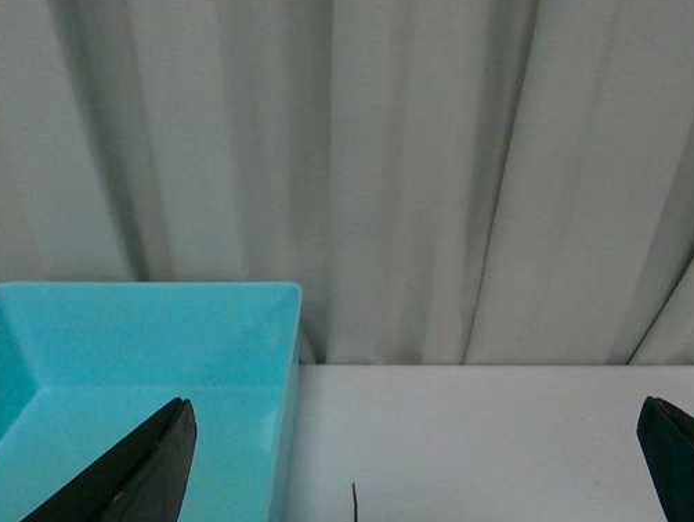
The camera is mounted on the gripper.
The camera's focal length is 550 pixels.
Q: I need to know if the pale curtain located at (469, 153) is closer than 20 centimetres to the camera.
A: No.
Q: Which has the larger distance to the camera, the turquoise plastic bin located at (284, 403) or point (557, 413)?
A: Point (557, 413).
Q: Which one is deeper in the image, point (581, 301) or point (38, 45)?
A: Point (581, 301).
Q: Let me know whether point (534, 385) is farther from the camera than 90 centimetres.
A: No.
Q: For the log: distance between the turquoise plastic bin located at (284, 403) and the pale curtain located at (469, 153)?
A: Around 21.0 centimetres.
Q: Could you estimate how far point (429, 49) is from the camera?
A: Around 34.5 centimetres.
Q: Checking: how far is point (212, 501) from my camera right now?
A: Around 37.7 centimetres.
